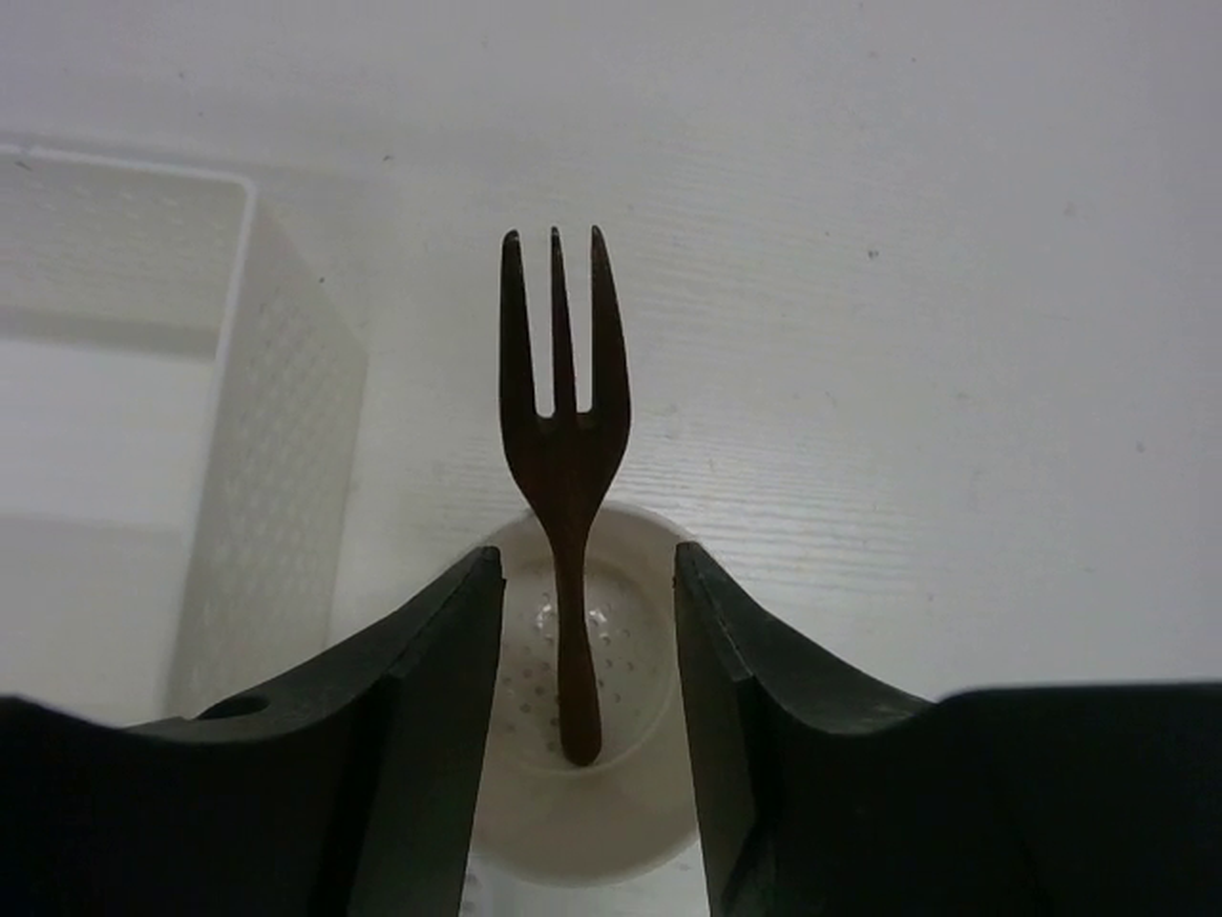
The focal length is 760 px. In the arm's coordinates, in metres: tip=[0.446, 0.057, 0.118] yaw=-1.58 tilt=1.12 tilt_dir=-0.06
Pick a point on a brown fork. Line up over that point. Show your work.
Brown fork: pixel (566, 453)
Spot straight below the gripper: (588, 561)
Gap right in the image ≈ -0.005 m
Gap up in the image ≈ 0.019 m
Image right, in the arm's axes = (cos(yaw), sin(yaw)) = (cos(-1.58), sin(-1.58)) = (-0.009, -1.000)
Image up, in the arm's axes = (-sin(yaw), cos(yaw)) = (1.000, -0.009)
Move = gap right × image right + gap up × image up = -0.005 × (-0.009, -1.000) + 0.019 × (1.000, -0.009) = (0.019, 0.005) m
Target = tip + move = (0.446, 0.057) + (0.019, 0.005) = (0.465, 0.062) m
Distance to move = √(0.019² + 0.005²) = 0.01965 m
Already lined up (within 0.02 m)? 0.01965 < 0.02, so yes
